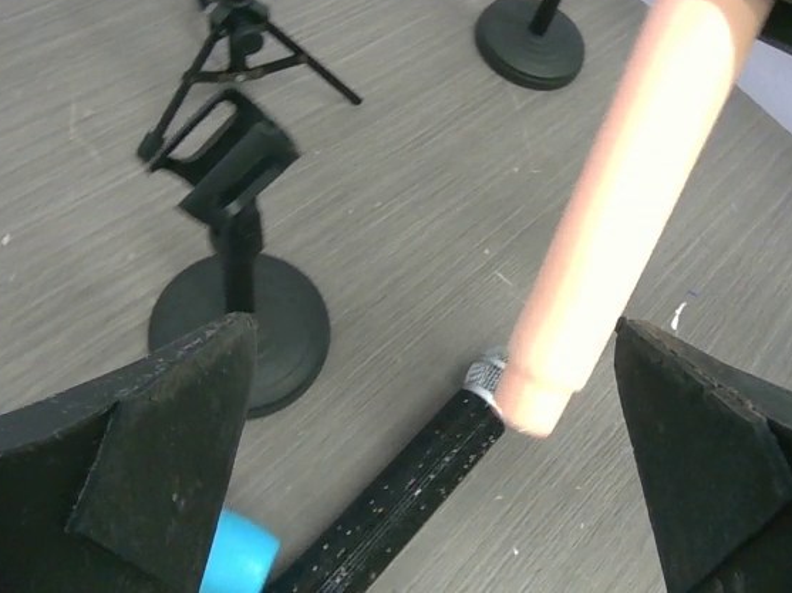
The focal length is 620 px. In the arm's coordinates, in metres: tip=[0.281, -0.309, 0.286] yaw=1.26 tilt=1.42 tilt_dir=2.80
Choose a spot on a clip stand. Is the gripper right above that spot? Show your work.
Clip stand: pixel (242, 280)
Spot straight below the gripper: (333, 504)
Gap right in the image: about -0.065 m
Gap up in the image: about 0.091 m
Image right, in the arm's axes = (cos(yaw), sin(yaw)) = (cos(1.26), sin(1.26)) = (0.306, 0.952)
Image up, in the arm's axes = (-sin(yaw), cos(yaw)) = (-0.952, 0.306)
Move = gap right * image right + gap up * image up = -0.065 * (0.306, 0.952) + 0.091 * (-0.952, 0.306) = (-0.107, -0.034) m
Target = tip + move = (0.281, -0.309) + (-0.107, -0.034) = (0.174, -0.343) m
Distance to move = sqrt((-0.107)^2 + (-0.034)^2) = 0.112 m
Lined up (within 0.02 m)? 0.112 >= 0.02, so no
